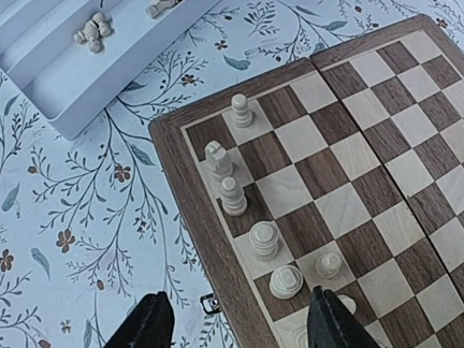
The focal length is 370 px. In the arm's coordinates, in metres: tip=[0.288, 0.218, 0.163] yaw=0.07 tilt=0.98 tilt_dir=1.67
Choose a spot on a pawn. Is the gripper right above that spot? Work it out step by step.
Pawn: at (242, 115)
Where the gripper would land: (250, 314)
Offset right in the image ≈ 0.000 m
Offset up in the image ≈ 0.140 m
Image right, in the arm's axes = (cos(yaw), sin(yaw)) = (cos(0.07), sin(0.07)) = (0.998, 0.070)
Image up, in the arm's axes = (-sin(yaw), cos(yaw)) = (-0.070, 0.998)
Move = offset right × image right + offset up × image up = 0.000 × (0.998, 0.070) + 0.140 × (-0.070, 0.998) = (-0.010, 0.140) m
Goal = tip + move = (0.288, 0.218) + (-0.010, 0.140) = (0.278, 0.358) m
Length of the move = √((-0.010)² + 0.140²) = 0.140 m
Lined up (within 0.02 m)? 0.140 ≥ 0.02, so no
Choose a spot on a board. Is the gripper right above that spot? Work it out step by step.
Board: at (382, 158)
Where the gripper would land: (250, 314)
Offset right in the image ≈ 0.101 m
Offset up in the image ≈ 0.100 m
Image right, in the arm's axes = (cos(yaw), sin(yaw)) = (cos(0.07), sin(0.07)) = (0.998, 0.070)
Image up, in the arm's axes = (-sin(yaw), cos(yaw)) = (-0.070, 0.998)
Move = offset right × image right + offset up × image up = 0.101 × (0.998, 0.070) + 0.100 × (-0.070, 0.998) = (0.094, 0.107) m
Goal = tip + move = (0.288, 0.218) + (0.094, 0.107) = (0.382, 0.325) m
Length of the move = √(0.094² + 0.107²) = 0.142 m
Lined up (within 0.02 m)? 0.142 ≥ 0.02, so no
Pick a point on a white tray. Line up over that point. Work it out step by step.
White tray: at (27, 24)
Where the gripper would land: (250, 314)
Offset right in the image ≈ -0.254 m
Offset up in the image ≈ 0.303 m
Image right, in the arm's axes = (cos(yaw), sin(yaw)) = (cos(0.07), sin(0.07)) = (0.998, 0.070)
Image up, in the arm's axes = (-sin(yaw), cos(yaw)) = (-0.070, 0.998)
Move = offset right × image right + offset up × image up = -0.254 × (0.998, 0.070) + 0.303 × (-0.070, 0.998) = (-0.275, 0.285) m
Goal = tip + move = (0.288, 0.218) + (-0.275, 0.285) = (0.013, 0.503) m
Length of the move = √((-0.275)² + 0.285²) = 0.396 m
Lined up to begin with (within 0.02 m)? 0.396 ≥ 0.02, so no
